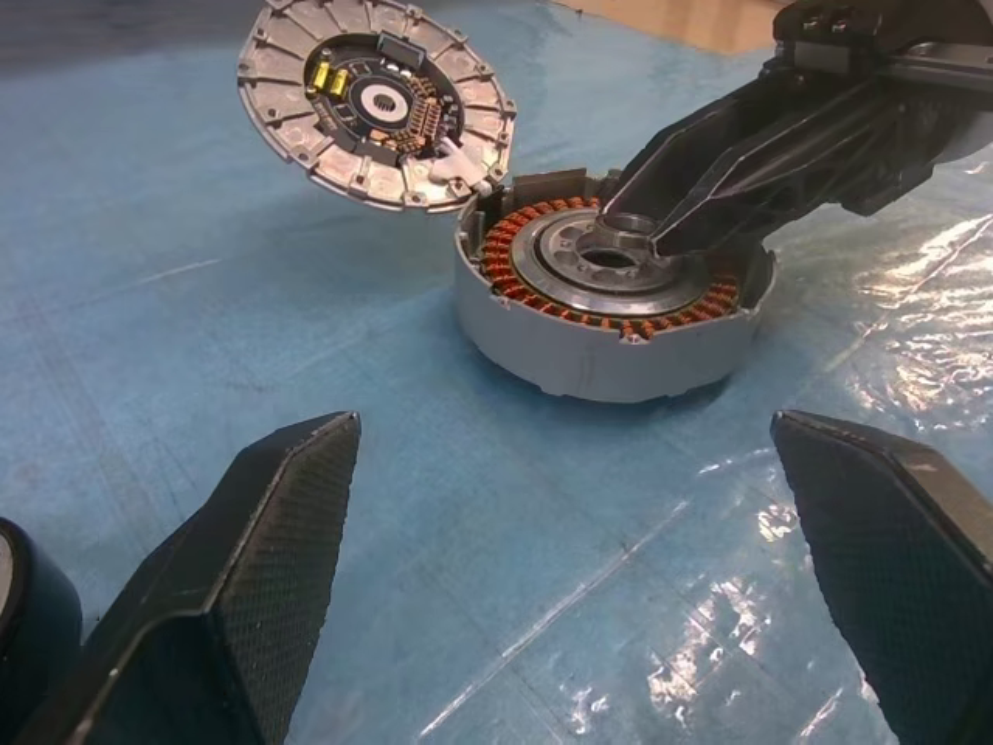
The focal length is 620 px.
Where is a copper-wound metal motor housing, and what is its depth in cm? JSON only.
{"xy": [598, 329], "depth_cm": 15.1}
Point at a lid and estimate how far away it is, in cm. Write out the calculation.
Position in the image: (366, 93)
Endpoints: (242, 99), (514, 109)
Size in the image = sqrt((514 - 242)^2 + (109 - 99)^2) = 272 px
Actual size: about 9.1 cm
Distance from the camera = focal length * actual size / size in the image = 620 * 9.1 / 272 = 20.7 cm
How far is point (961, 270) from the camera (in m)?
0.241
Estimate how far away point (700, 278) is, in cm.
17.5
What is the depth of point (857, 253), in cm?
25.0
